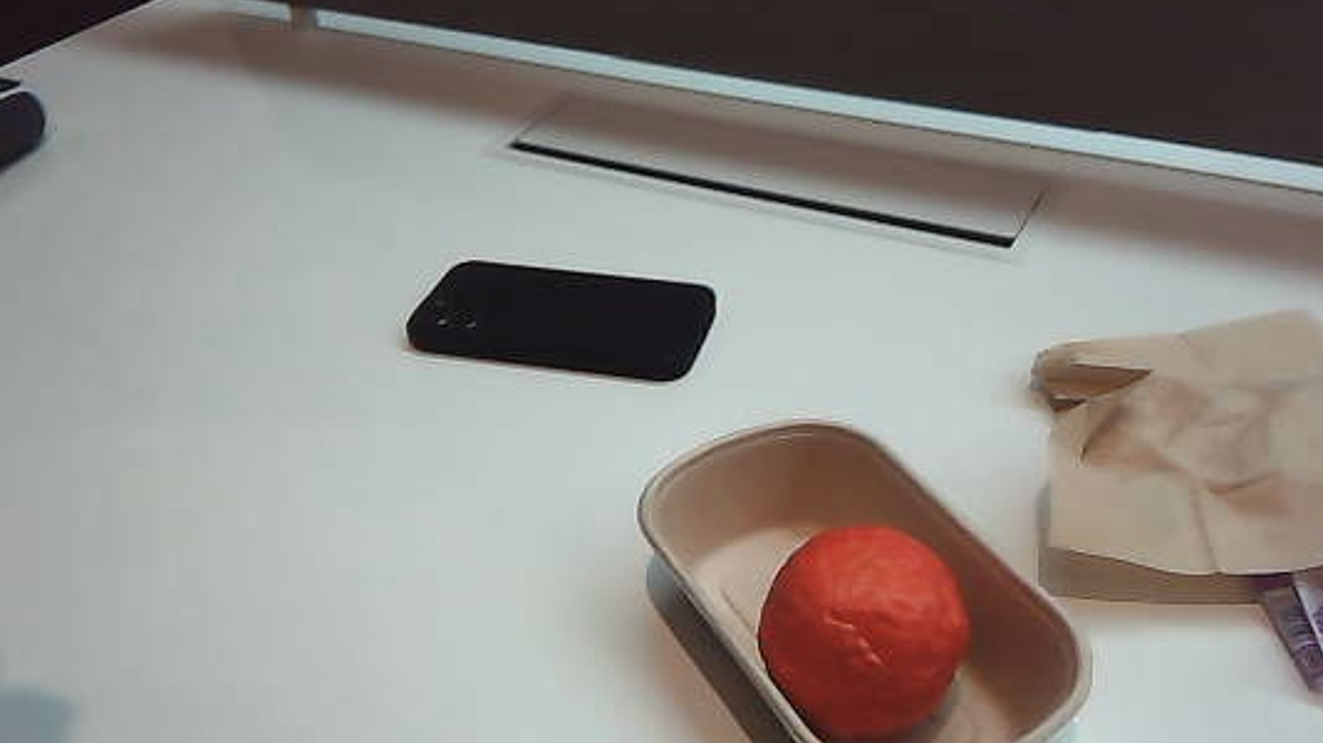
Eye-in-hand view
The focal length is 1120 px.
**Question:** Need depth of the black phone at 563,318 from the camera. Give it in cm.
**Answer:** 62.7 cm

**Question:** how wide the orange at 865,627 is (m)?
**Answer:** 0.074 m

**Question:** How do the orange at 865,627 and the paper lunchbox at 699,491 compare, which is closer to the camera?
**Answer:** the orange

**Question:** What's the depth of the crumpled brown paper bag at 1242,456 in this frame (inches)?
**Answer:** 19.4 in

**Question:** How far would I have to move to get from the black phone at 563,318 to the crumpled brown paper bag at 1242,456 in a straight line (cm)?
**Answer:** 34.8 cm

